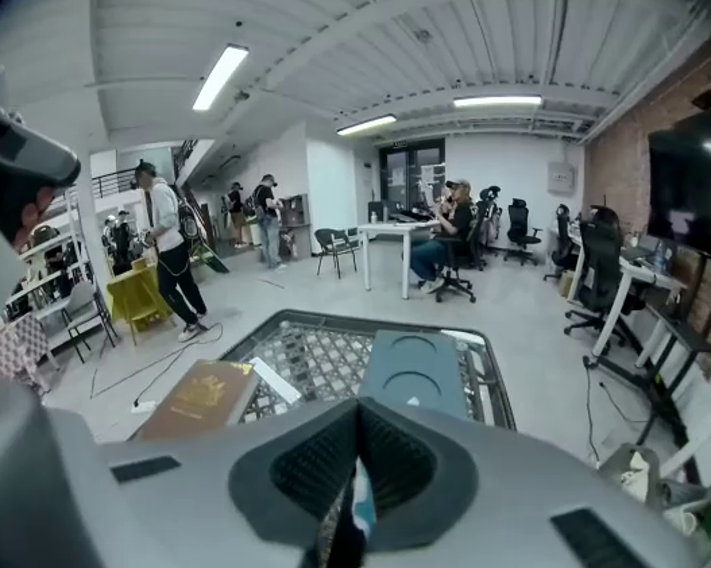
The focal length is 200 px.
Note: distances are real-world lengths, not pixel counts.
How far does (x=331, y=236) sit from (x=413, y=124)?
311.6cm

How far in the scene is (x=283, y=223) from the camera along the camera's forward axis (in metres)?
4.29

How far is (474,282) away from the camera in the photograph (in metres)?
2.43

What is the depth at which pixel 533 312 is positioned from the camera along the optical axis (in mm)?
1647

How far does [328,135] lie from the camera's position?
12.646ft

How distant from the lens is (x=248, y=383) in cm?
31.1

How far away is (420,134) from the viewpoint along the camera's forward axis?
401.1 centimetres

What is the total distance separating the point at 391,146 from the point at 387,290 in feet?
15.09

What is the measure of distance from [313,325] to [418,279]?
7.352ft

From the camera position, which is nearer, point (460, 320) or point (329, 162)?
point (460, 320)

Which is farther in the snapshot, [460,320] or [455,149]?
[455,149]

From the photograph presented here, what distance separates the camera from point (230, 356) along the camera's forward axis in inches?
17.35

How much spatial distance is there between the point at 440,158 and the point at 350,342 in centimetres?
540.2

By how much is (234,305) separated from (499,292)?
3214 millimetres

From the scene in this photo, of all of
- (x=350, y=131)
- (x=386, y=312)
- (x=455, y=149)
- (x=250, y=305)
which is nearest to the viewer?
(x=386, y=312)

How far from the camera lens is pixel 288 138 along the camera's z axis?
12.010ft

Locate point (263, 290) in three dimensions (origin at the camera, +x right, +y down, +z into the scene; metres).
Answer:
(-1.250, 0.083, 2.651)

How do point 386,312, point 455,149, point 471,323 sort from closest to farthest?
point 471,323 < point 386,312 < point 455,149

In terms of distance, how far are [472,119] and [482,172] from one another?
111.6 cm

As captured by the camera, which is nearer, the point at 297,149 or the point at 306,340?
the point at 306,340

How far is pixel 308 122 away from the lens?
341.0 centimetres

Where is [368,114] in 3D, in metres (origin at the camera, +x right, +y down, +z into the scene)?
(0.248, -3.305, 3.356)

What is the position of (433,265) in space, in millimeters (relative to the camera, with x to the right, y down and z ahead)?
(843, -210, 2122)
